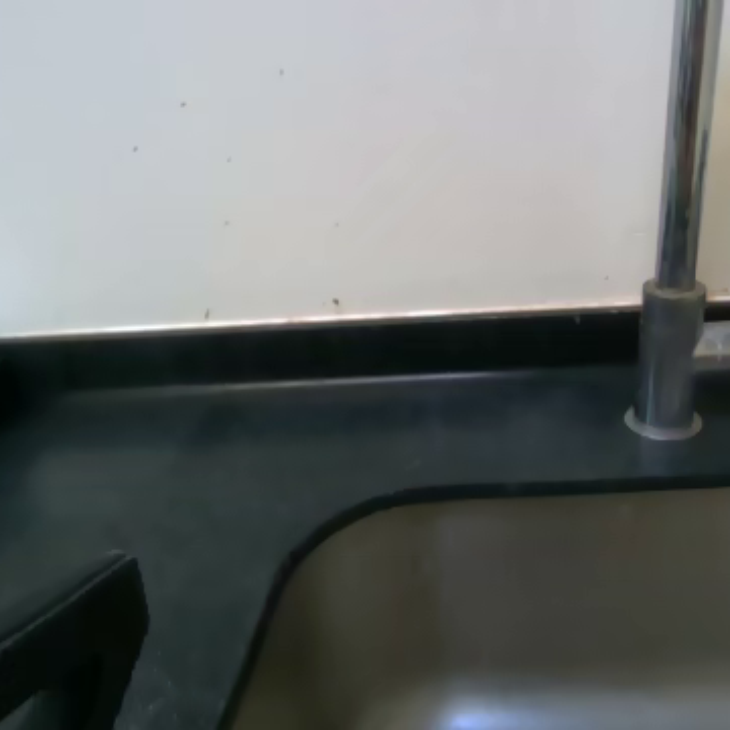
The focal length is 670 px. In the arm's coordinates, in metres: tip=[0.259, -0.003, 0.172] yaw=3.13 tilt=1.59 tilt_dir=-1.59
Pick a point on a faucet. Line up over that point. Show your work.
Faucet: at (686, 347)
Where the gripper would land: below the picture
Gap right in the picture ≈ 0.122 m
Gap up in the picture ≈ 0.308 m
Picture right, in the arm's axes = (cos(yaw), sin(yaw)) = (cos(3.13), sin(3.13)) = (-1.000, 0.012)
Picture up, in the arm's axes = (-sin(yaw), cos(yaw)) = (-0.012, -1.000)
Move = gap right × picture right + gap up × picture up = 0.122 × (-1.000, 0.012) + 0.308 × (-0.012, -1.000) = (-0.126, -0.307) m
Goal = tip + move = (0.259, -0.003) + (-0.126, -0.307) = (0.133, -0.310) m
Length of the move = √((-0.126)² + (-0.307)²) = 0.332 m
Already lined up (within 0.02 m)? 0.332 ≥ 0.02, so no
